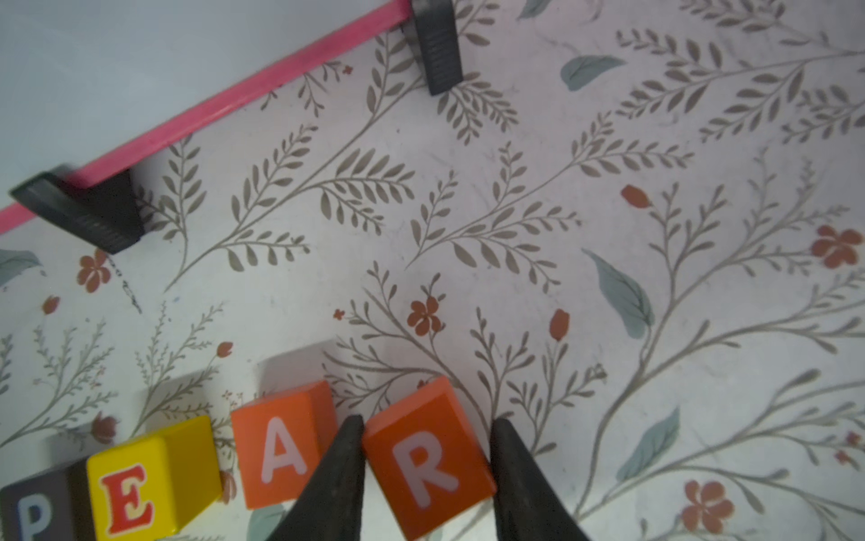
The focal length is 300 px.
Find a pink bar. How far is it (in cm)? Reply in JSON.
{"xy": [284, 74], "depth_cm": 10.3}
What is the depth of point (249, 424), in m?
0.10
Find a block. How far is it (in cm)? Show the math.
Position in the image: (421, 447)
Endpoints: (378, 483), (475, 434)
Apparent size = sqrt((475 - 378)^2 + (483 - 434)^2) = 109 px
Actual size: about 3.1 cm
Distance from the camera = focal length * actual size / apparent size = 300 * 3.1 / 109 = 8.5 cm
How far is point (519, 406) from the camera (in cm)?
10.6
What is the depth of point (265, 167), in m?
0.12
